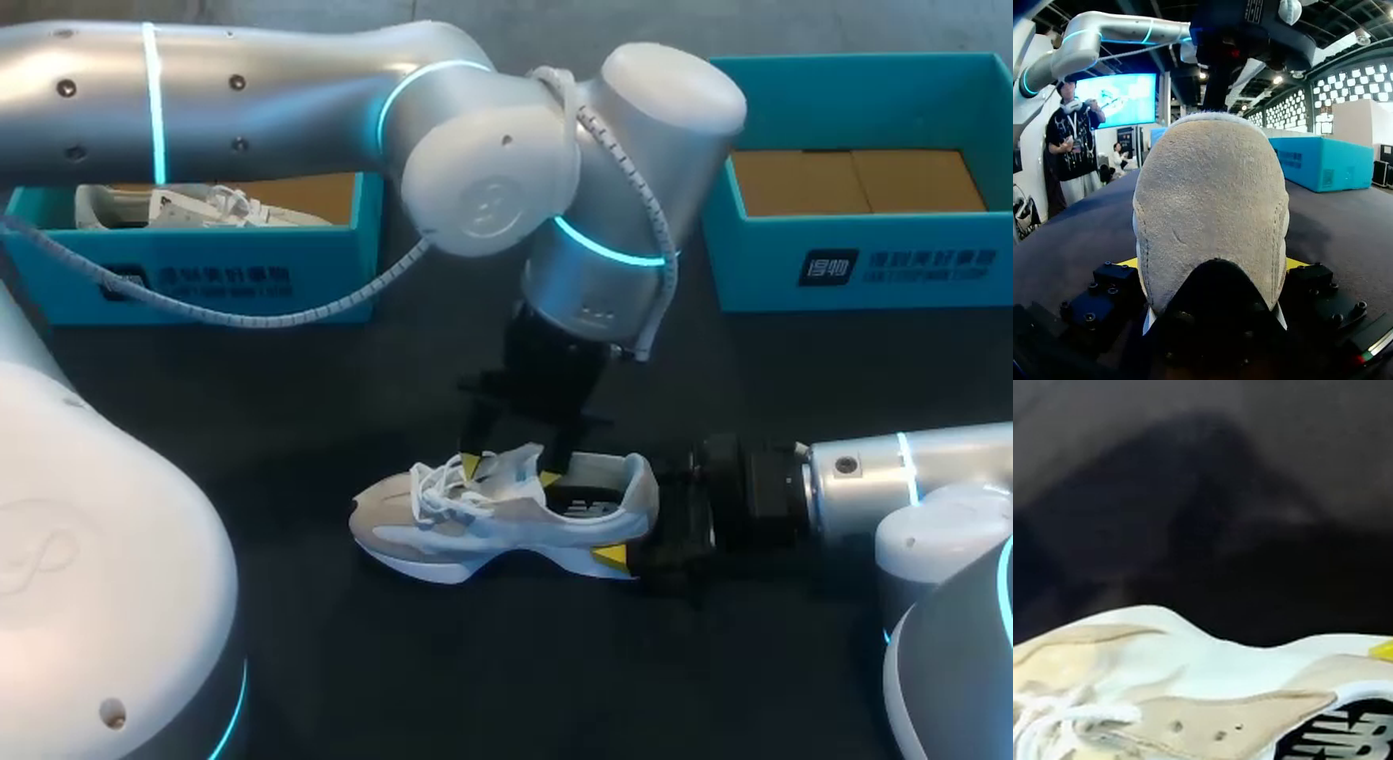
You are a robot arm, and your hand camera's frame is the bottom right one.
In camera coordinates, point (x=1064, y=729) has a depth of 11.2 centimeters.
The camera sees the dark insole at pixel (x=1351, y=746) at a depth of 14.0 centimeters.
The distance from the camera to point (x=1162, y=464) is 20.1 centimeters.
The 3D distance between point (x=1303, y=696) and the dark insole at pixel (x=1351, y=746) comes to 7.3 centimeters.
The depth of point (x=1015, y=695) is 13.6 centimeters.
